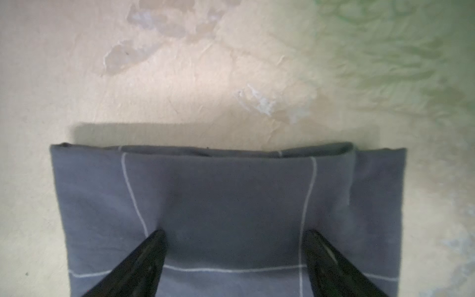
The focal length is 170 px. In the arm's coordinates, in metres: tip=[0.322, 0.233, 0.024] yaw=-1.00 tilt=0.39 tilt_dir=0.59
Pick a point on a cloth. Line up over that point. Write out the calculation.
Cloth: at (235, 204)
Spot straight below the gripper: (235, 229)
Gap right in the image ≈ -0.001 m
Gap up in the image ≈ 0.019 m
Image right, in the arm's axes = (cos(yaw), sin(yaw)) = (cos(-1.00), sin(-1.00)) = (0.540, -0.841)
Image up, in the arm's axes = (-sin(yaw), cos(yaw)) = (0.841, 0.540)
Move = gap right · image right + gap up · image up = -0.001 · (0.540, -0.841) + 0.019 · (0.841, 0.540) = (0.015, 0.011) m
Target = tip + move = (0.322, 0.233) + (0.015, 0.011) = (0.337, 0.244) m
Length of the move = √(0.015² + 0.011²) = 0.019 m
Already lined up (within 0.02 m)? 0.019 < 0.02, so yes
